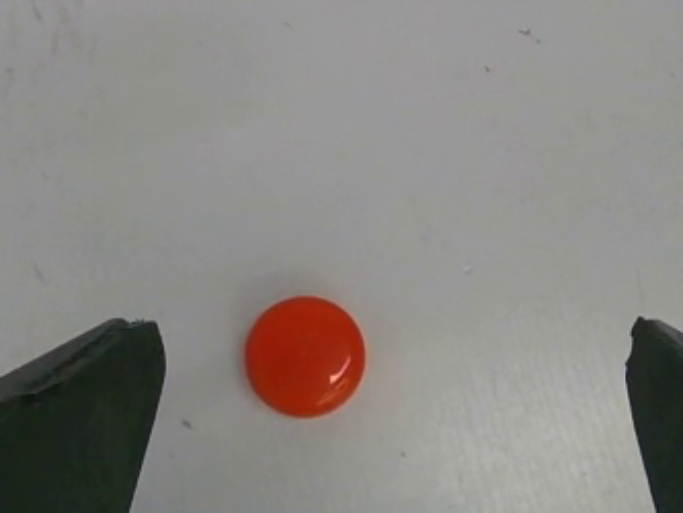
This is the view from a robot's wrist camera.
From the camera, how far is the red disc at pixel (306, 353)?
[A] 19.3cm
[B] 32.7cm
[B] 32.7cm
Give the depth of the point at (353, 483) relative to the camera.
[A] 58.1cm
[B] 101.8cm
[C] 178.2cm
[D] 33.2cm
[D] 33.2cm
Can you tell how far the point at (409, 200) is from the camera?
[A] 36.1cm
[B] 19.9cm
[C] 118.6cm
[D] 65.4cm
[A] 36.1cm
